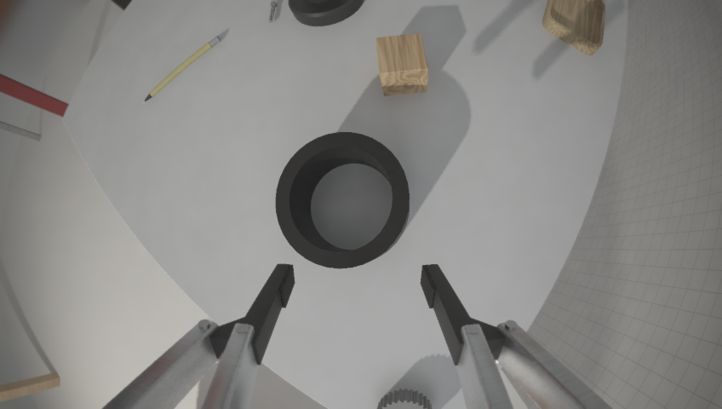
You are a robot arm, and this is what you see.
<question>Given the gripper's current pointing direction, how far ahead of the fingertips is the bolt at x=272, y=9?
A: 0.736 metres B: 0.223 metres C: 0.405 metres D: 1.338 metres</question>
<answer>B</answer>
<question>In your own frame, how far and which ways do you need to move to touch point x=470, y=173?
A: left by 0.097 metres, then down by 0.033 metres, then forward by 0.109 metres B: right by 0.097 metres, then up by 0.033 metres, then forward by 0.109 metres C: right by 0.097 metres, then down by 0.033 metres, then forward by 0.109 metres D: left by 0.097 metres, then up by 0.033 metres, then forward by 0.109 metres</question>
<answer>B</answer>
<question>Do I correct left or right to get aligned with the roll of tape at x=306, y=182?
A: right B: left</question>
<answer>B</answer>
<question>Estimate the sideways and vertical offset of the block at x=402, y=64 from the gripper's line of sight.
A: right by 0.037 metres, then down by 0.123 metres B: left by 0.037 metres, then down by 0.123 metres C: right by 0.037 metres, then up by 0.123 metres D: left by 0.037 metres, then up by 0.123 metres</question>
<answer>C</answer>
<question>Is the tray at x=578, y=20 left or right of the robot hand?
A: left B: right</question>
<answer>B</answer>
<question>How much does the wrist need to advance for the fingertips to be even with the tray at x=578, y=20?
A: 0.153 metres B: 0.043 metres C: 0.082 metres D: 0.023 metres</question>
<answer>A</answer>
<question>how far r the fingers from the pen at x=183, y=66
A: 0.361 metres B: 0.751 metres</question>
<answer>A</answer>
<question>Looking down the gripper's axis, how far ahead of the tips is the roll of tape at x=306, y=182?
A: 0.427 metres B: 0.053 metres C: 0.213 metres D: 0.106 metres</question>
<answer>D</answer>
